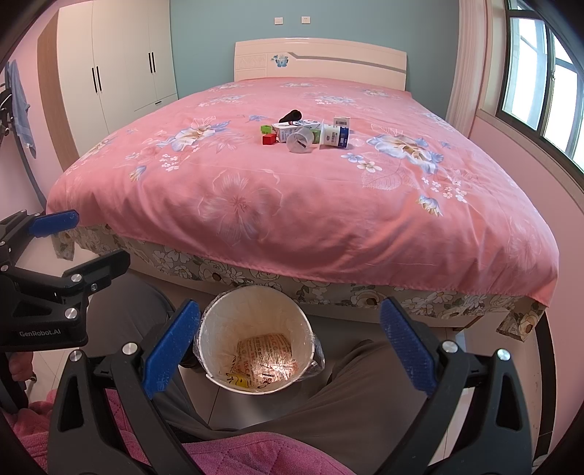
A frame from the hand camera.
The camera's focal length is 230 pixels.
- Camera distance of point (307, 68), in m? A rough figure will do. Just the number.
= 1.75
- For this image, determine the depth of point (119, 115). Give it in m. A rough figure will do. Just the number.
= 1.47
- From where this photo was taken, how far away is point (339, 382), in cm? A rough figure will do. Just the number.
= 27
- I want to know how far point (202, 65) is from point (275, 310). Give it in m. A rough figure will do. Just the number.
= 2.79
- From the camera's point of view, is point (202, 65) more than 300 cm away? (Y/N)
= N
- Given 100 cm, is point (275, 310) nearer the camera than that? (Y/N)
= Y
